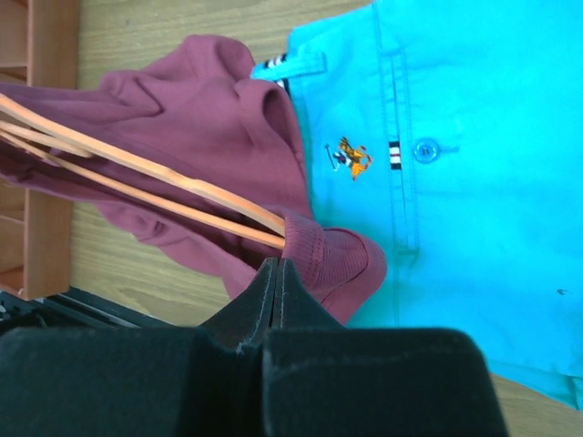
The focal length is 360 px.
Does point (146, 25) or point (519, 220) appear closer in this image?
point (519, 220)

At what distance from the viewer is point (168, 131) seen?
27.3cm

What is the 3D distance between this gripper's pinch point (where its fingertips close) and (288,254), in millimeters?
8

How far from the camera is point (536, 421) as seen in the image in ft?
0.769

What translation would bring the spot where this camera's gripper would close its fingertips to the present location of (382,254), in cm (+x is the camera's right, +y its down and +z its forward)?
(5.7, 0.0, 5.9)

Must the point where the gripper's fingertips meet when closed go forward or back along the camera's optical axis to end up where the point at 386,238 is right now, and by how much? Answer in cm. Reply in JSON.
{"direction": "forward", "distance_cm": 9.3}

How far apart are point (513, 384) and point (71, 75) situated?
515 millimetres

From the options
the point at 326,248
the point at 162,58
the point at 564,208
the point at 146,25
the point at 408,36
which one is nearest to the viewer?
the point at 326,248

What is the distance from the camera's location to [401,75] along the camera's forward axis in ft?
0.751

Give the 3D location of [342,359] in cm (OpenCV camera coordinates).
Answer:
(0.4, 1.3, 3.2)

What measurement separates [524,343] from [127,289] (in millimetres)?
375

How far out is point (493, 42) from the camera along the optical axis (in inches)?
8.03

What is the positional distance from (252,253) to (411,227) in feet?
0.366

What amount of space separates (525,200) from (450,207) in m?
0.041

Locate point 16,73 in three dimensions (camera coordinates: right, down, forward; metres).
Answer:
(-0.317, -0.168, 0.404)

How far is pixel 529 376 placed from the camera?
0.222m

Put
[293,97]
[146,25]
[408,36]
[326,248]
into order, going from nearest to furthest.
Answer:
[326,248] → [408,36] → [293,97] → [146,25]

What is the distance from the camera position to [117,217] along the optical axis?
14.41 inches

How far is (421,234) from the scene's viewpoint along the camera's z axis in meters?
0.233

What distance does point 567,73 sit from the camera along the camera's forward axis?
0.192m

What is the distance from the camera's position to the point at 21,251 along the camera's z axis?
1.528 ft

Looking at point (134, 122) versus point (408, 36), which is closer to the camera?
point (408, 36)

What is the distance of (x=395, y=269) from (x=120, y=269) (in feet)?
1.017

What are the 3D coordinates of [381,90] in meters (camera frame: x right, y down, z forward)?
(0.058, -0.086, 0.237)

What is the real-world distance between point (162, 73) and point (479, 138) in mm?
274

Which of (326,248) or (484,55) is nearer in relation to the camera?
(326,248)

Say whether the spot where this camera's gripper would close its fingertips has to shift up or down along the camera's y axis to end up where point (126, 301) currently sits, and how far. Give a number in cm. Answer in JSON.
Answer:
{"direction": "down", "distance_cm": 7.2}
